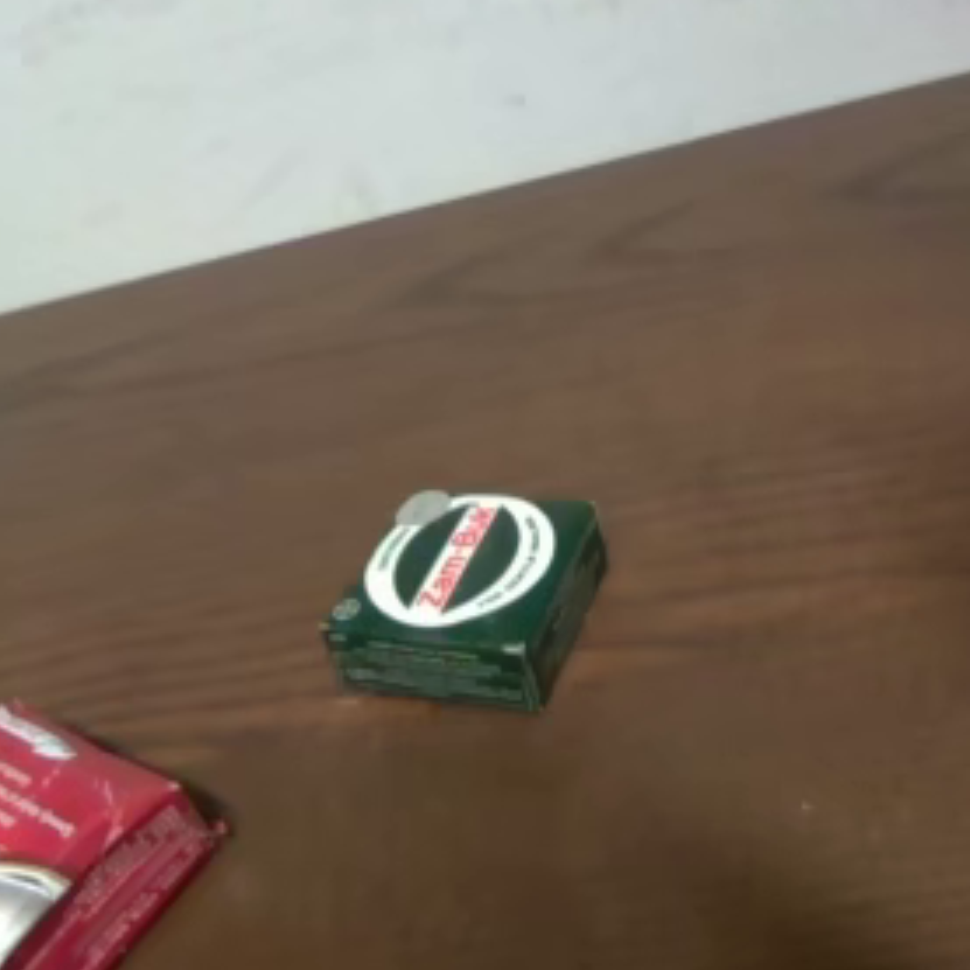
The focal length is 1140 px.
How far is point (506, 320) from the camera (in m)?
0.490
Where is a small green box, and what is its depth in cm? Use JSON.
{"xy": [449, 628], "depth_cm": 30.8}
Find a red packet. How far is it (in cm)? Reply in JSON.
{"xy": [92, 838], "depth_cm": 26.8}
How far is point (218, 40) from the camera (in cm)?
56.0
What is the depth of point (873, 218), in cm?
48.5
